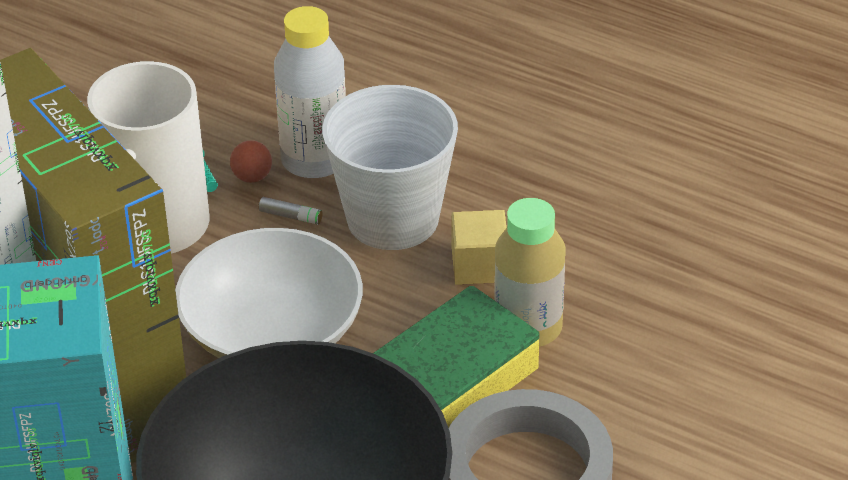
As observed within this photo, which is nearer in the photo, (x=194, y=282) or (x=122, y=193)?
(x=122, y=193)

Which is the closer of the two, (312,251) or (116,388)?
(116,388)

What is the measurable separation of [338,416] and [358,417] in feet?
0.04

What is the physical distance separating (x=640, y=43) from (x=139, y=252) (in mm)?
545

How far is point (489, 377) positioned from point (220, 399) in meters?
0.17

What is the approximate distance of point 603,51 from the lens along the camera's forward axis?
1713mm

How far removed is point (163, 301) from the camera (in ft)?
4.43

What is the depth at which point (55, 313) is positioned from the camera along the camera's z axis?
1207mm

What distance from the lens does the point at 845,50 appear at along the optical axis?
1.71 metres

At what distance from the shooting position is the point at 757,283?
152.8cm

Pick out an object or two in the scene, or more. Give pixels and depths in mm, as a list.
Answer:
- bowl (268, 291): 1523 mm

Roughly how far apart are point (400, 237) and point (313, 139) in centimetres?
10.1

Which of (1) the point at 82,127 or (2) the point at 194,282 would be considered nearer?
(1) the point at 82,127

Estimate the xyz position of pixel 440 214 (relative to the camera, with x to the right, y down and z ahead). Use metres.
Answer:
(0.012, -0.018, 1.583)

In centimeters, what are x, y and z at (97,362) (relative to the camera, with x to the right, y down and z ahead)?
(-17.1, 6.4, 118.9)

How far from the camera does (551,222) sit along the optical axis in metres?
1.43

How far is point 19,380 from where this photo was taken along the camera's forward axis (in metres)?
1.19

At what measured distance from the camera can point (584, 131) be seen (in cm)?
164.6
